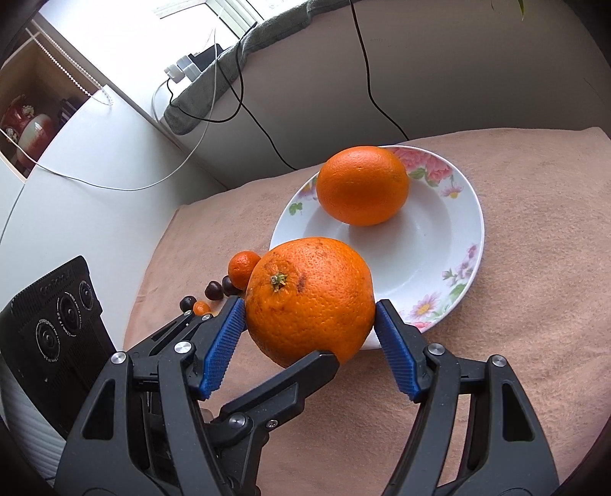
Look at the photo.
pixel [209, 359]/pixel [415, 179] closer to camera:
pixel [209, 359]
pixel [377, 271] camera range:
180 millimetres
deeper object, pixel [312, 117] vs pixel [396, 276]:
pixel [312, 117]
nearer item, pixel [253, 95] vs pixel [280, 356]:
pixel [280, 356]
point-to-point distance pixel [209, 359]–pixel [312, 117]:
404 millimetres
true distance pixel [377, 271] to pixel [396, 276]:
16 millimetres
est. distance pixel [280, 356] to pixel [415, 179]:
171 millimetres
